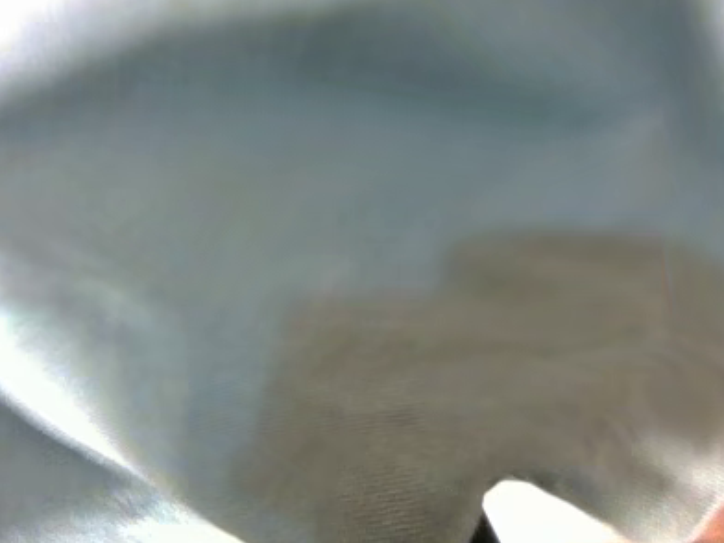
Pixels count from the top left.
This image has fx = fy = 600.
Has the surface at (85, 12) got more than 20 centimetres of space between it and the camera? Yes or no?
no

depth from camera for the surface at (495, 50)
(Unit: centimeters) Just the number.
14.0

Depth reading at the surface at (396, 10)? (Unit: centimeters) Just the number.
13.9

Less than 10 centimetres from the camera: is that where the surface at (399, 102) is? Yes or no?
no

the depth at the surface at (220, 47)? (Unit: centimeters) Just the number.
15.5

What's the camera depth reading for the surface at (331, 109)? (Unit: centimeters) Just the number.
15.8

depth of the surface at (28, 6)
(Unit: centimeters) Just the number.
15.8

